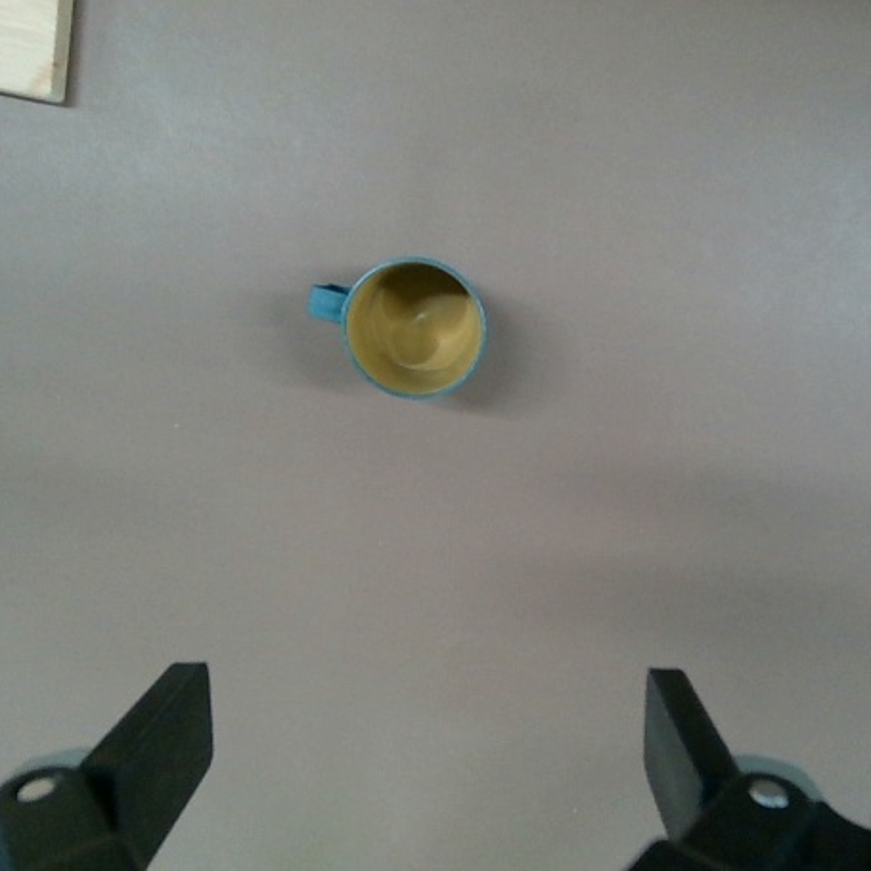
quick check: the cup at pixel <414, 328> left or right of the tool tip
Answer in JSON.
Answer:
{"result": "left"}
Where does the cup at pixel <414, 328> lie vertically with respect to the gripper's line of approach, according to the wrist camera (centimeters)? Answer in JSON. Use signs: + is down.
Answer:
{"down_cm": -7.8}
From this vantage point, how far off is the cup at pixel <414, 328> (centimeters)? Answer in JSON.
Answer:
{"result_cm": 51.5}
